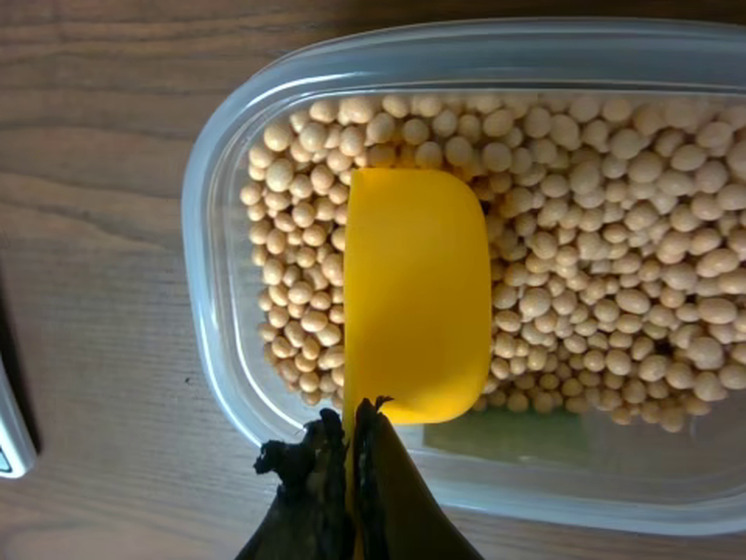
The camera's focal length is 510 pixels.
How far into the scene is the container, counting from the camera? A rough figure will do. Approximately 126 mm
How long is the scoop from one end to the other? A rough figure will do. Approximately 57 mm
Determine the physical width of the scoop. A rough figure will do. Approximately 32 mm
